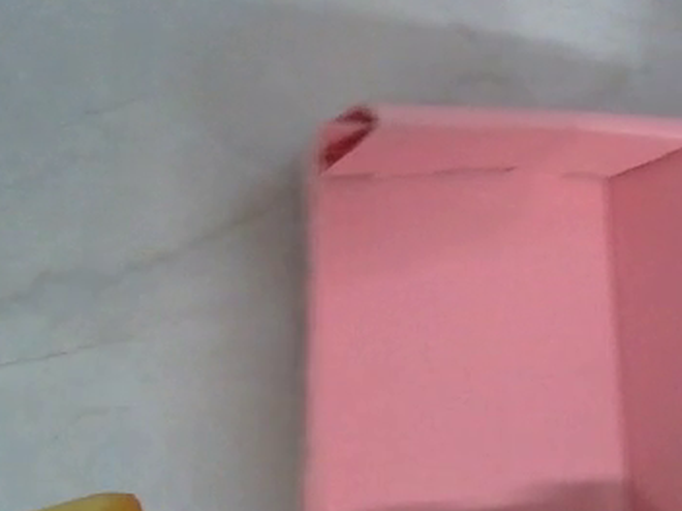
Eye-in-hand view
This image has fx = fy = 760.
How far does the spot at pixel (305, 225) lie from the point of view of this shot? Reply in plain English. Maybe 20.2 cm.
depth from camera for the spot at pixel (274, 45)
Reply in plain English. Around 20.5 cm.
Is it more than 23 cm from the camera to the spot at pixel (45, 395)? No
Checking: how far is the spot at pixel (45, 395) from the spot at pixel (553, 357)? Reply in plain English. ~13.6 cm
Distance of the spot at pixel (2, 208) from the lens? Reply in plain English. The spot at pixel (2, 208) sits about 18.0 cm away.
